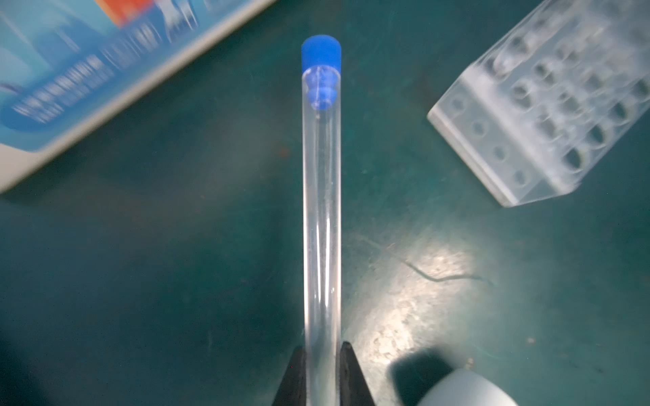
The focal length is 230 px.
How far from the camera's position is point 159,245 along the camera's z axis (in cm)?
12.4

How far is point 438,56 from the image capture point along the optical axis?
0.465 ft

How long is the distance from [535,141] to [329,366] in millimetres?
134

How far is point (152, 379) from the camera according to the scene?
119 mm

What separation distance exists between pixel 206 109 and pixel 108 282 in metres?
0.102

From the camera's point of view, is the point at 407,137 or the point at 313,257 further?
the point at 407,137

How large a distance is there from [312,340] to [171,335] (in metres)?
0.082

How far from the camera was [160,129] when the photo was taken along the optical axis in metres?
0.129

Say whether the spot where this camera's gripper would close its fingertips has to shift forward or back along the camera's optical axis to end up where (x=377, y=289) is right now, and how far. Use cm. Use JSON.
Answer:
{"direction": "forward", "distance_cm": 3.5}

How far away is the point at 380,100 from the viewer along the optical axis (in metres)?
0.137

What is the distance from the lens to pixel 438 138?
138 mm

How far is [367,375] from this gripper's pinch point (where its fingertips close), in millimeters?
49

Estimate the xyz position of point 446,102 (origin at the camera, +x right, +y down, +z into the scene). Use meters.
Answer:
(0.070, -0.062, 0.126)

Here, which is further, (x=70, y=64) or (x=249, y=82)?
(x=249, y=82)

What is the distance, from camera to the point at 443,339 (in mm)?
129

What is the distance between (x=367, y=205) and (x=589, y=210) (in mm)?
138

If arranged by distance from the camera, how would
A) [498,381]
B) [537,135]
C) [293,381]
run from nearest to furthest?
1. [293,381]
2. [537,135]
3. [498,381]

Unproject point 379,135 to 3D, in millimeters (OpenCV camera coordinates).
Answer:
(36, -48, 136)

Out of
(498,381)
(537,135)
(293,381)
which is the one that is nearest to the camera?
(293,381)

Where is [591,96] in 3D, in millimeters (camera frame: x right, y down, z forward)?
(132, -57, 111)

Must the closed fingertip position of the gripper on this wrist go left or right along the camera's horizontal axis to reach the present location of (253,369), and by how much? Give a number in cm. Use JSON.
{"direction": "left", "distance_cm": 3.5}

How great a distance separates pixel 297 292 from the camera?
12.7 cm

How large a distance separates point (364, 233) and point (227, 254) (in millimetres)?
78

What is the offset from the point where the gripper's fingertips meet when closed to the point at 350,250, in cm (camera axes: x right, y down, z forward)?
(1.8, -3.6, 3.6)

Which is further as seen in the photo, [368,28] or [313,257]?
[368,28]

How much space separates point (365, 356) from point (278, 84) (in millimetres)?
154

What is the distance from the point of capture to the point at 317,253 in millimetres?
92
